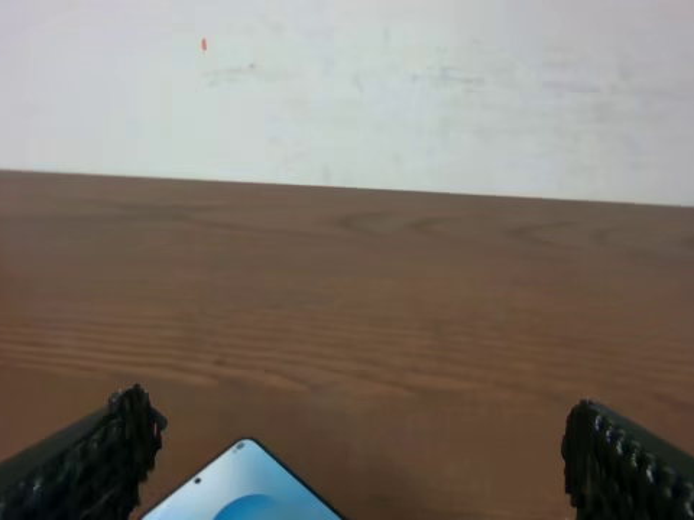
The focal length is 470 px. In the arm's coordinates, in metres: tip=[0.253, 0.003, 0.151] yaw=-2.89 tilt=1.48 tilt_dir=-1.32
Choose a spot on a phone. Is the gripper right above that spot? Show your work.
Phone: at (246, 488)
Where the gripper would land: below the image
Gap right in the image ≈ -0.053 m
Gap up in the image ≈ 0.085 m
Image right, in the arm's axes = (cos(yaw), sin(yaw)) = (cos(-2.89), sin(-2.89)) = (-0.969, -0.249)
Image up, in the arm's axes = (-sin(yaw), cos(yaw)) = (0.249, -0.969)
Move = gap right × image right + gap up × image up = -0.053 × (-0.969, -0.249) + 0.085 × (0.249, -0.969) = (0.073, -0.069) m
Goal = tip + move = (0.253, 0.003) + (0.073, -0.069) = (0.326, -0.066) m
Distance to move = √(0.073² + (-0.069)²) = 0.100 m
Lined up (within 0.02 m)? 0.100 ≥ 0.02, so no
